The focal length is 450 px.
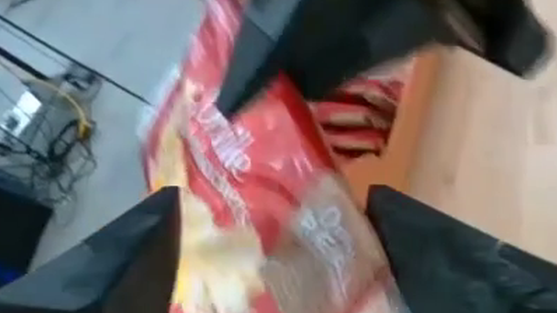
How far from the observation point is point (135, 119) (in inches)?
87.24

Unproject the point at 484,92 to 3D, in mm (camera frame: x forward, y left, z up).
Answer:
(395, -173, 54)

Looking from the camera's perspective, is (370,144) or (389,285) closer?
(389,285)

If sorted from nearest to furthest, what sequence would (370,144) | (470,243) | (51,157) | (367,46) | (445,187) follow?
1. (470,243)
2. (367,46)
3. (370,144)
4. (445,187)
5. (51,157)

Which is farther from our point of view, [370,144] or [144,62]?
[144,62]

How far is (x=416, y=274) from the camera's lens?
0.288ft

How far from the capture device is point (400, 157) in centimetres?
36.9

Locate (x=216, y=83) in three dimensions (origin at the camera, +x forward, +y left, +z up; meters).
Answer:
(0.159, 0.022, 0.026)

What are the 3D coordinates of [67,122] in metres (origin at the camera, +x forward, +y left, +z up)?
(2.492, 1.208, 0.196)

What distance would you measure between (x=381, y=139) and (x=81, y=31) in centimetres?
324.3

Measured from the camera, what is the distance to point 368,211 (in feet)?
0.364

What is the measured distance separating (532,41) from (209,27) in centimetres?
12.1

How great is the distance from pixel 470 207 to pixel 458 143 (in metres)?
0.057

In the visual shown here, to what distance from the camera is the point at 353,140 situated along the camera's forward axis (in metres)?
0.326

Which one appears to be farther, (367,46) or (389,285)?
(367,46)

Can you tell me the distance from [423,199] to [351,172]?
0.336 feet

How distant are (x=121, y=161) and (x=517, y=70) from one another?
212.2 centimetres

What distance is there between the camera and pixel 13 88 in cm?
270.8

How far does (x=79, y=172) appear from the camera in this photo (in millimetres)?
2279

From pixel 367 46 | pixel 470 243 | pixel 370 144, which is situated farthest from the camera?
pixel 370 144

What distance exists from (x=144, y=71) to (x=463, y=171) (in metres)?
2.225

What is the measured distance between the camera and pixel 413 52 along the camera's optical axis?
0.518 feet

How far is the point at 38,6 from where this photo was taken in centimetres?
380.9
